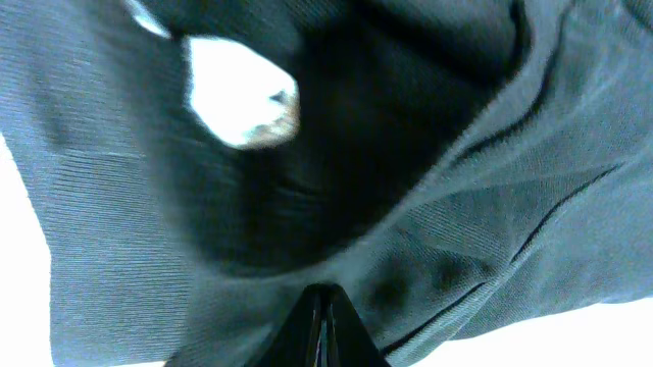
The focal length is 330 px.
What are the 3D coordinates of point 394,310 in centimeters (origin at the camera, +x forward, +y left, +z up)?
(13.7, -2.8, -5.3)

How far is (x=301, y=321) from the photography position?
7.1cm

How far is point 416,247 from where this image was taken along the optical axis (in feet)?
0.425

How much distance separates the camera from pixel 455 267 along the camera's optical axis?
0.446 ft

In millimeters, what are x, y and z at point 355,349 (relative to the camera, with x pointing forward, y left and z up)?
(60, -5, -30)

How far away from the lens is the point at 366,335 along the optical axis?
2.58 inches

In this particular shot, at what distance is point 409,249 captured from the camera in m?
0.129

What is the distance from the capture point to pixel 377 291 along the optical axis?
0.439 feet

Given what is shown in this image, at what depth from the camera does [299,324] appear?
69 mm

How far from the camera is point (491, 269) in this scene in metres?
0.138

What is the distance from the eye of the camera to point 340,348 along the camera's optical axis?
0.061 meters

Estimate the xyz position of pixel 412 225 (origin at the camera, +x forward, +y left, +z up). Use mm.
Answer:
(126, -33, -16)
